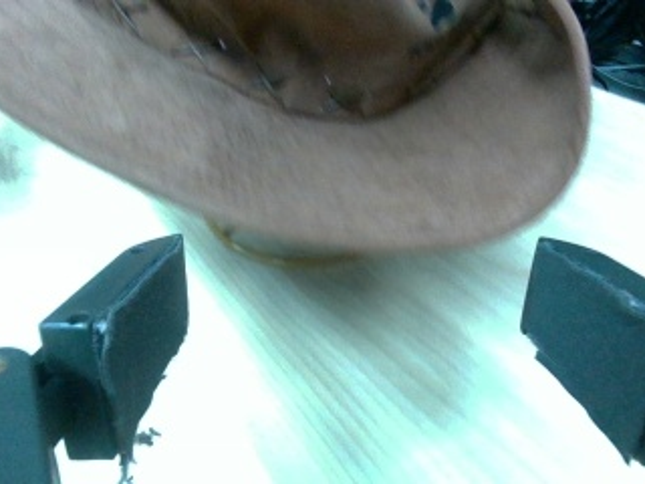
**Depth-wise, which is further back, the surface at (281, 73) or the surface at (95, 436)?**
surface at (281, 73)

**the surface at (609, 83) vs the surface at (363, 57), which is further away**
surface at (609, 83)

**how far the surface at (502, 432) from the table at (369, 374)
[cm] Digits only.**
6.9

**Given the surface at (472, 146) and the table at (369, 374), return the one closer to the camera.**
surface at (472, 146)

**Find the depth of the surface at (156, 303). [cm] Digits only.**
8.2

